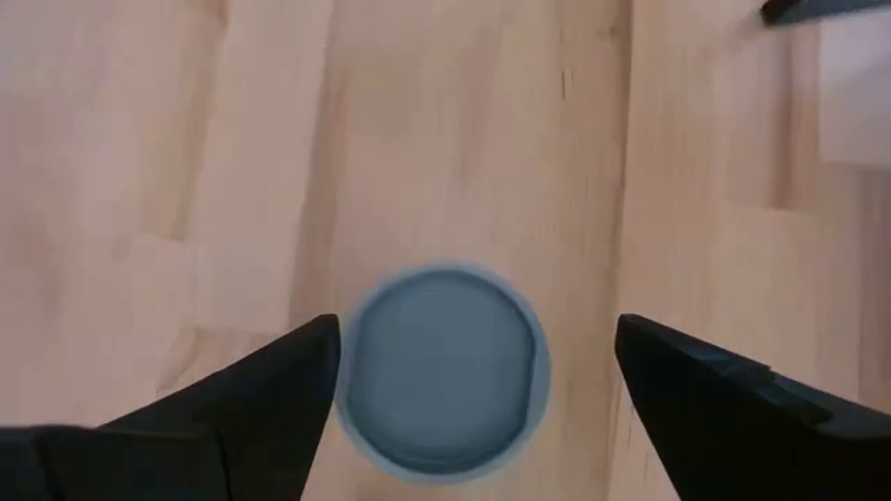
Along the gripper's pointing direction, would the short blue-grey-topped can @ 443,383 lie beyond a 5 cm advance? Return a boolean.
False
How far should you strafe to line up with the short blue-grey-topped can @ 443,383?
Left by 1 cm.
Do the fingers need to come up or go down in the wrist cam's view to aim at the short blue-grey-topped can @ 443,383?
Down.
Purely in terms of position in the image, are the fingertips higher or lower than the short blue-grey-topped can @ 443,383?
Higher.
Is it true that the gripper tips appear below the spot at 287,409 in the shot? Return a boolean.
False.
